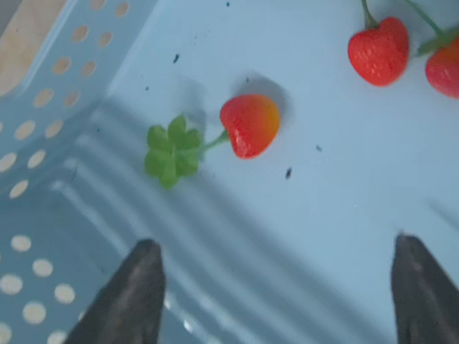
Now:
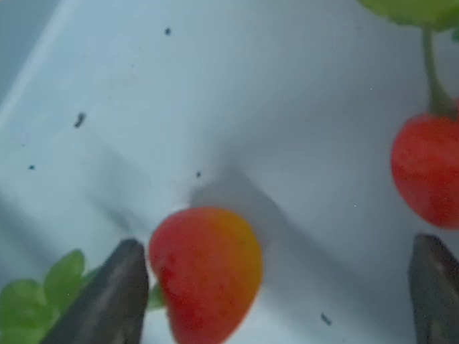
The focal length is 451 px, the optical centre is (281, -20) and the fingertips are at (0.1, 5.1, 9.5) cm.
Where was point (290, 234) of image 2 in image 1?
[294, 107]
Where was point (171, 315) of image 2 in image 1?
[233, 142]
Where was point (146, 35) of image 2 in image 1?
[215, 7]
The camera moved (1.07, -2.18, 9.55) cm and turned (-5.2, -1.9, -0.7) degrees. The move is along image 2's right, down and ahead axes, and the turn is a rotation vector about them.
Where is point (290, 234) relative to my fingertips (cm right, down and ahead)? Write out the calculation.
Same point in image 1: (294, 107)
Lens distortion: small
With the camera's turn undone = (294, 107) rotated by (5.2, 1.9, 0.7) degrees = (307, 64)
Shift in y = 64 - 234 = -170 px
Pixels from centre = 64 - (-20) = 84 px
Depth = (focal length * move down - pixels from centre * move ahead) / shift = (451 * (-2.18) - 84 * 9.55) / (-170) = (-983.18 - 802.2) / (-170) = -1785.38 / (-170) = 10.5 cm
Right of the camera ≈ 0.2 cm
Down from the camera ≈ 5.5 cm
Offset = (right, down, depth) - fingertips = (0.2, 5.5, 10.5) - (0.1, 5.1, 9.5) = (0.1, 0.4, 1.0) cm
Between the fingers? maybe
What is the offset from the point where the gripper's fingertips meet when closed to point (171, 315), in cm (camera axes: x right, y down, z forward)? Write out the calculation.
Same point in image 1: (233, 142)
Lens distortion: small
With the camera's turn undone = (233, 142) rotated by (5.2, 1.9, 0.7) degrees = (248, 96)
Shift in y = 96 - 315 = -219 px
Pixels from centre = 96 - (-20) = 116 px
Depth = (focal length * move down - pixels from centre * move ahead) / shift = (451 * (-2.18) - 116 * 9.55) / (-219) = (-983.18 - 1107.8) / (-219) = -2090.98 / (-219) = 9.5 cm
Right of the camera ≈ -2.3 cm
Down from the camera ≈ 6.6 cm
Offset = (right, down, depth) - fingertips = (-2.3, 6.6, 9.5) - (0.1, 5.1, 9.5) = (-2.4, 1.5, 0.0) cm
Between the fingers? maybe
